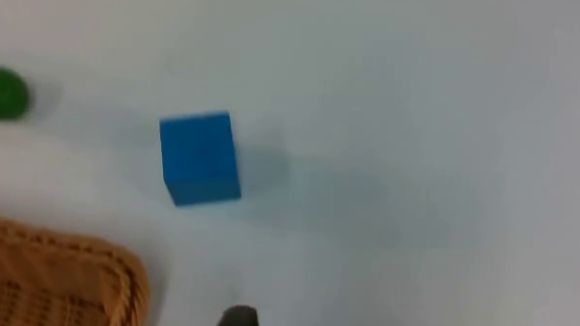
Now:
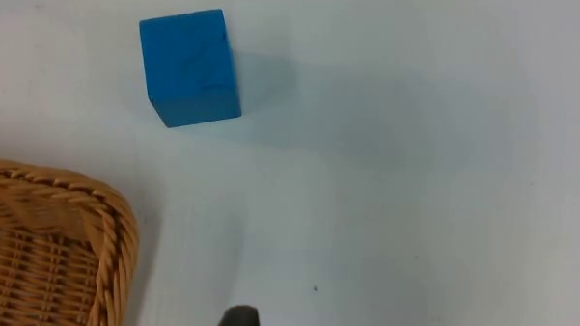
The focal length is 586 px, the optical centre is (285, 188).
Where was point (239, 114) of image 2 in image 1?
[239, 196]
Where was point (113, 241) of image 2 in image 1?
[128, 297]
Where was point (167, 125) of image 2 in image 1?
[176, 204]
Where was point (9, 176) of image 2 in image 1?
[41, 242]
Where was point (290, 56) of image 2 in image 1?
[285, 150]
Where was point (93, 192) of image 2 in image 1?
[113, 255]
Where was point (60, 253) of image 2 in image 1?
[75, 312]
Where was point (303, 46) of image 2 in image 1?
[296, 143]
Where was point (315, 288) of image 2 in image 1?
out of view
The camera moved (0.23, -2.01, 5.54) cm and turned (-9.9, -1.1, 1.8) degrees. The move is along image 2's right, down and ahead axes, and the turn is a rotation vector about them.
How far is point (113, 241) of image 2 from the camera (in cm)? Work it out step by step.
In image 1: (128, 297)
Lens distortion: small
Without the rotation = (128, 297) rotated by (9.9, 1.1, -1.8) degrees = (144, 199)
Parallax in y = 199 - 241 = -42 px
Pixels from centre = 199 - 188 = 11 px
Depth = (focal length · move down - pixels from centre · move ahead) / parallax = (586 · (-2.01) - 11 · 5.54) / (-42) = (-1177.86 - 60.94) / (-42) = -1238.8 / (-42) = 29.5 cm
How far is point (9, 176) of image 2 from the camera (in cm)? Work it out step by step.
In image 1: (41, 242)
Lens distortion: small
Without the rotation = (41, 242) rotated by (9.9, 1.1, -1.8) degrees = (55, 148)
Parallax in x = 55 - 9 = 46 px
Pixels from centre = 55 - 285 = -230 px
Depth = (focal length · move right - pixels from centre · move ahead) / parallax = (586 · 0.23 - (-230) · 5.54) / 46 = (134.78 - (-1274.2)) / 46 = 1408.98 / 46 = 30.6 cm
